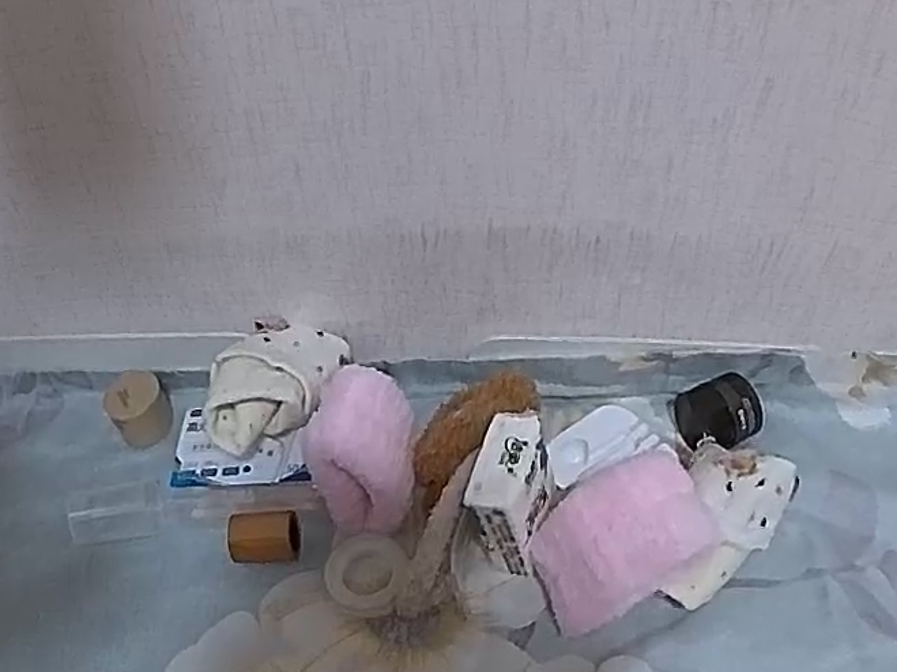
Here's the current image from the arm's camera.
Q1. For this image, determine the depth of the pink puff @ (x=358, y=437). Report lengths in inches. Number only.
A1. 13.3

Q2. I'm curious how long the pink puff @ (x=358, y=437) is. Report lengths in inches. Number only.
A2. 2.8

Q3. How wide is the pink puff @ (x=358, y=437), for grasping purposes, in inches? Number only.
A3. 1.8

